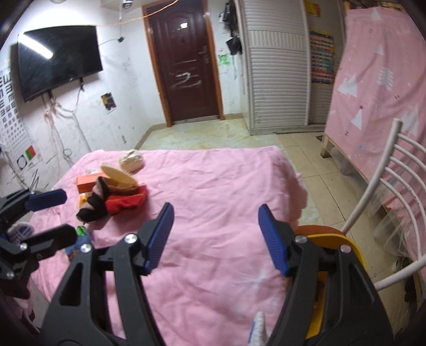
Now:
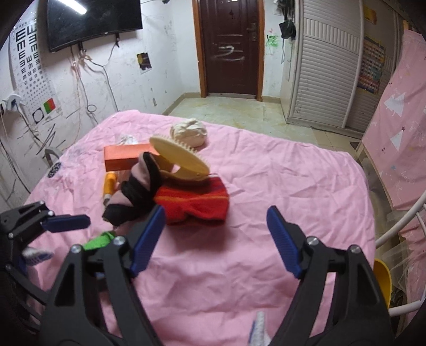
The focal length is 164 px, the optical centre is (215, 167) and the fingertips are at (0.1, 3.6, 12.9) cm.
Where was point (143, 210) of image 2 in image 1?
[101, 212]
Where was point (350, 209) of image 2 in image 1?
[247, 189]
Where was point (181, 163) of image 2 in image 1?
[121, 179]
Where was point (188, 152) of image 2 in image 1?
[120, 171]
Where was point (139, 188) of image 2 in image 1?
[97, 198]
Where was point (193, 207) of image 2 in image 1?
[122, 202]
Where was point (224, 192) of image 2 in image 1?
[143, 192]
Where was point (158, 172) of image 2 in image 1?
[107, 186]
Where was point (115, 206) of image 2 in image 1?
[83, 209]
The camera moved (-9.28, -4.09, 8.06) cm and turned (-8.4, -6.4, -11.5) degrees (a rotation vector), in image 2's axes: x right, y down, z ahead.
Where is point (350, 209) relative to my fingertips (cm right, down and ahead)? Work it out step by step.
Match in image 1: (247, 189)
Lens distortion: too large to triangulate
Depth by eye ≈ 14.1 cm
Right of the camera ≈ 16.0 cm
Down from the camera ≈ 5.0 cm
From the fingertips = (right, down, depth) - fingertips = (16.0, 5.0, 14.1) - (0.1, 3.6, 12.9) = (15.9, 1.4, 1.2) cm
Between the fingers? no
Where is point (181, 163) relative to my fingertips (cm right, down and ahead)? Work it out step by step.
Match in image 1: (121, 179)
Lens distortion: too large to triangulate
Depth by eye ≈ 17.1 cm
Right of the camera = (x - centre x) * depth / focal length = (181 - 215) * 17.1 / 164 = -3.5 cm
Down from the camera = (y - centre y) * depth / focal length = (163 - 167) * 17.1 / 164 = -0.4 cm
From the fingertips = (right, down, depth) - fingertips = (-3.5, -0.4, 17.1) - (0.1, 3.6, 12.9) = (-3.6, -4.0, 4.2) cm
Between the fingers? no
